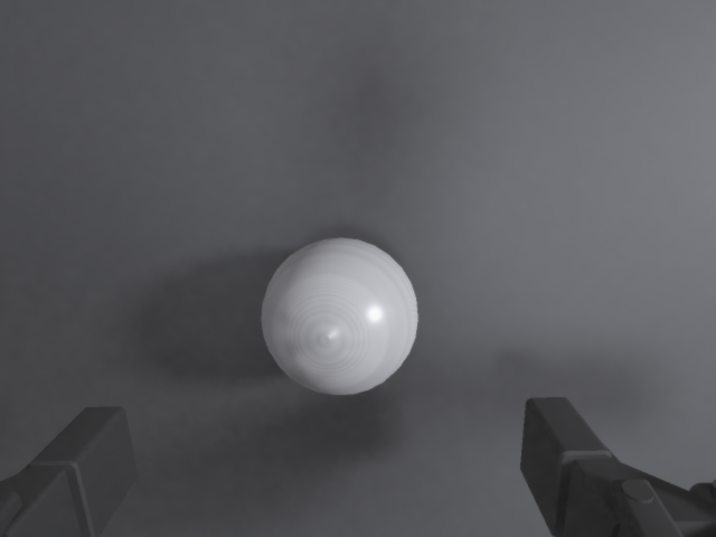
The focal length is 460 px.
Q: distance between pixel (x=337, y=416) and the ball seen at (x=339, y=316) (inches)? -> That's roughly 2.3 inches.
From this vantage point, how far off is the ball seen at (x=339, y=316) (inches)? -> Somewhere near 3.9 inches.
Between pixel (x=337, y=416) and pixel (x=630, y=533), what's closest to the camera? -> Pixel (x=630, y=533), by the look of it.
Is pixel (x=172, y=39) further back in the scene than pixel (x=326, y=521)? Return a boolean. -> false
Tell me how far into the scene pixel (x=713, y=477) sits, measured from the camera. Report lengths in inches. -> Roughly 5.2 inches from the viewpoint.
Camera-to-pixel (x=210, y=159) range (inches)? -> Around 5.4 inches.
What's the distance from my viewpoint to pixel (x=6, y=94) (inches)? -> Its depth is about 5.6 inches.
